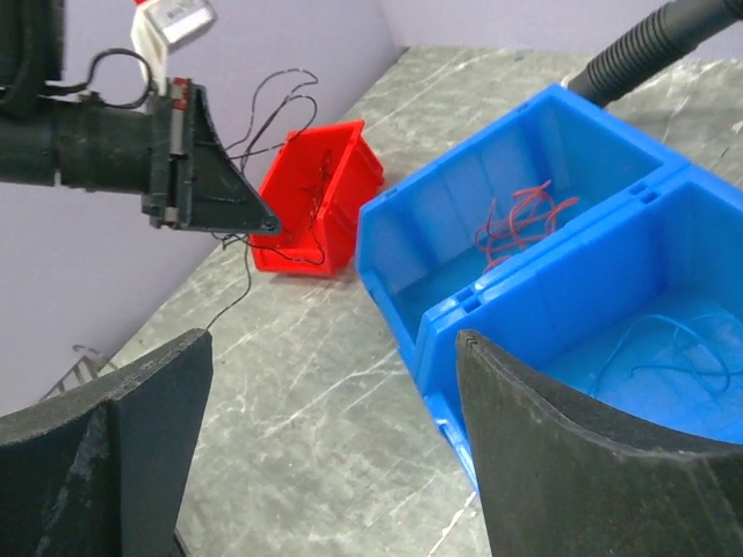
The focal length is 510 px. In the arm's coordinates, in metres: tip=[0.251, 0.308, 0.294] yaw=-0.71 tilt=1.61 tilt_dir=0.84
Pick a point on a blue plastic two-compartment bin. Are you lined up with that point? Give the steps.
Blue plastic two-compartment bin: pixel (603, 319)
Spot straight below the gripper: below the image
Offset right in the image ≈ 0.095 m
Offset up in the image ≈ 0.153 m
Image right, in the arm's axes = (cos(yaw), sin(yaw)) = (cos(-0.71), sin(-0.71)) = (0.758, -0.652)
Image up, in the arm's axes = (-sin(yaw), cos(yaw)) = (0.652, 0.758)
Move = offset right * image right + offset up * image up = 0.095 * (0.758, -0.652) + 0.153 * (0.652, 0.758) = (0.172, 0.054) m
Target = tip + move = (0.251, 0.308) + (0.172, 0.054) = (0.423, 0.362) m
Length of the move = sqrt(0.172^2 + 0.054^2) = 0.180 m
Lined up (within 0.02 m)? 0.180 >= 0.02, so no
